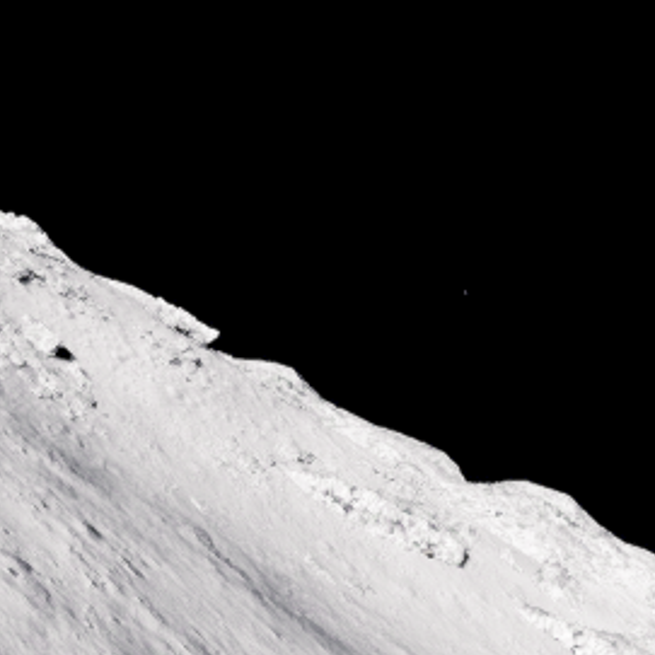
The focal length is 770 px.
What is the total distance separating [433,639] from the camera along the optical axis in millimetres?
41161

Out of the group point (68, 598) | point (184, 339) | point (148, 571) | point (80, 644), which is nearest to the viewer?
point (80, 644)

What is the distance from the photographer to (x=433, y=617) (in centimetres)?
4388

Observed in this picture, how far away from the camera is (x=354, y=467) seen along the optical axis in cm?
5824

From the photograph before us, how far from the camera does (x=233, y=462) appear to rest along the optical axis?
47094 millimetres

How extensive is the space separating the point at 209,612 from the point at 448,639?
21269mm

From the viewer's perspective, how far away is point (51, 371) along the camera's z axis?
1586 inches

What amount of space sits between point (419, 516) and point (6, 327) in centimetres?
2859

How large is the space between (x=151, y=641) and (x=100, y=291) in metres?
41.6

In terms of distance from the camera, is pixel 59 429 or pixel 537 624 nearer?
pixel 59 429

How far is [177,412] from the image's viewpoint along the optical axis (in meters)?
48.2

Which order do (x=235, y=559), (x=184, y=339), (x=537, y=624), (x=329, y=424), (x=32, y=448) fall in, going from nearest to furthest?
(x=32, y=448) → (x=235, y=559) → (x=537, y=624) → (x=184, y=339) → (x=329, y=424)

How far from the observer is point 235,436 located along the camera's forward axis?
5045 cm

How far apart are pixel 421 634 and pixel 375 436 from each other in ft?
93.3

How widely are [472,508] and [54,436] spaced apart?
38.4 metres

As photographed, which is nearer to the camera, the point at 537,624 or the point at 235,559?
the point at 235,559

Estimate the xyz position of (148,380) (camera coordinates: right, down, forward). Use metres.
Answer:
(-11.80, 3.49, 49.17)

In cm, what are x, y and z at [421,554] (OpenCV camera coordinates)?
(539, 1409, 5060)

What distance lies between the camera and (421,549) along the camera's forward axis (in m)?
50.5

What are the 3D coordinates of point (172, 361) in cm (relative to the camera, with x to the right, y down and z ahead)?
(-1115, 242, 5375)

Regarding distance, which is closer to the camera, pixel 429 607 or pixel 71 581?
pixel 71 581

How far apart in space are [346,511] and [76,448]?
20679 millimetres

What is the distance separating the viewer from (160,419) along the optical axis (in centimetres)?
4586
